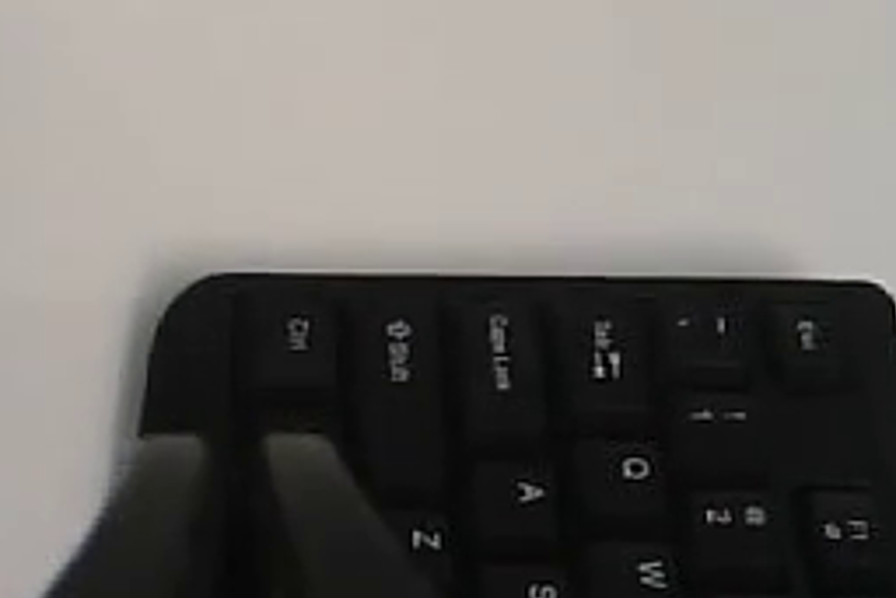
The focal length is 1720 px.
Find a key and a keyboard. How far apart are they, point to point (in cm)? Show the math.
Key: pixel (397, 337), depth ≈ 31.9 cm
Keyboard: pixel (659, 487), depth ≈ 30.2 cm
Difference across the image ≈ 5.0 cm
Depth difference = 31.9 - 30.2 = 1.7 cm
Distance = √(difference across the image² + depth difference²) = √(5.0² + 1.7²) = 5.3 cm
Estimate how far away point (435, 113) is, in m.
0.371
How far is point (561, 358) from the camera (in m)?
0.318
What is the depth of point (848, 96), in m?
0.379
